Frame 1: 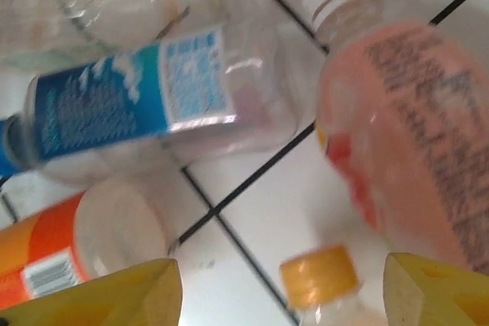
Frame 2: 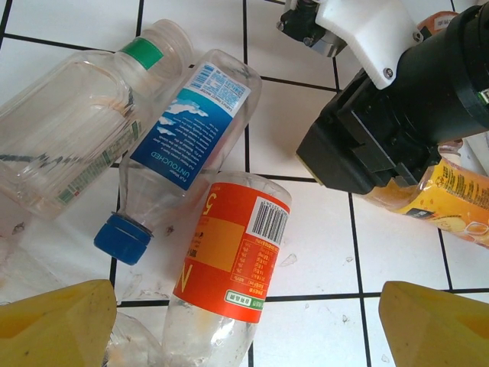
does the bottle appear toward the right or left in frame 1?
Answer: right
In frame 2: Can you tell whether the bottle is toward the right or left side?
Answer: left
